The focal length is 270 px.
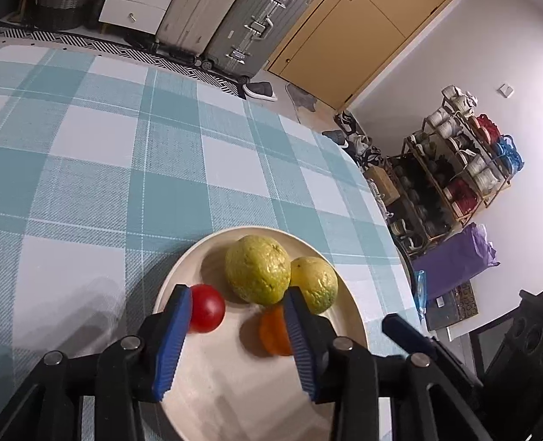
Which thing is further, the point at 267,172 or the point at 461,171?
the point at 461,171

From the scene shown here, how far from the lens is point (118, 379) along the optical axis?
0.185 ft

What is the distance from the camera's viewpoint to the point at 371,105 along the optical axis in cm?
252.7

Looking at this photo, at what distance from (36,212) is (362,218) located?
461 mm

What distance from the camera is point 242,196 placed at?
0.296 metres

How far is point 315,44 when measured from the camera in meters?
2.004

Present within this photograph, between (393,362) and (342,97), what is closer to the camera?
(393,362)

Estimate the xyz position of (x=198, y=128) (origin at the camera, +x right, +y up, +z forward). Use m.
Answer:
(-0.090, 0.118, 0.317)

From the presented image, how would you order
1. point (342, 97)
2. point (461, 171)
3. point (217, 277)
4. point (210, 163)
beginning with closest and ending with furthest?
point (217, 277) < point (210, 163) < point (461, 171) < point (342, 97)

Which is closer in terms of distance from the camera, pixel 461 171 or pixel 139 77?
pixel 139 77

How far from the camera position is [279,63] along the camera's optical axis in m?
2.122

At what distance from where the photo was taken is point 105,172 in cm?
20.6

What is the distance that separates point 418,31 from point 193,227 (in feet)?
10.068

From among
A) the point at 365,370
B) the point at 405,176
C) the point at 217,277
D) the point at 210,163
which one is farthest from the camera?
the point at 405,176

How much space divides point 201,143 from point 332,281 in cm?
21.6

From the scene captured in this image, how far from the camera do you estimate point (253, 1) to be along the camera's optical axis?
109.7 centimetres

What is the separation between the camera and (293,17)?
1.224 m

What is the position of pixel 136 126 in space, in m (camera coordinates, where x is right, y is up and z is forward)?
(-0.147, 0.106, 0.256)

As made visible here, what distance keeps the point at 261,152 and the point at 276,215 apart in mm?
107

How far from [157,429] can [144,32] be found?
5.643ft

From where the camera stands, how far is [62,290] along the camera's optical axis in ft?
0.453

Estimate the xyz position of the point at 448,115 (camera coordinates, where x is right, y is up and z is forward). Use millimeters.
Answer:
(1294, 743, 1503)

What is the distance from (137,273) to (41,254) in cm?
7.9
